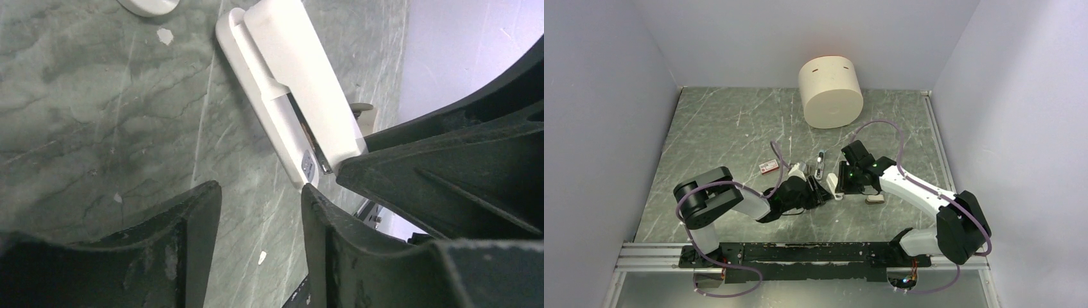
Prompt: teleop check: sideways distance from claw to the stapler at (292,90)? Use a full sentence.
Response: In the left-right direction, the stapler at (292,90) is displaced from the claw by 0.015 m right.

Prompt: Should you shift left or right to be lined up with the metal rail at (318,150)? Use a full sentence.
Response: To line up with the metal rail at (318,150), the gripper must shift right.

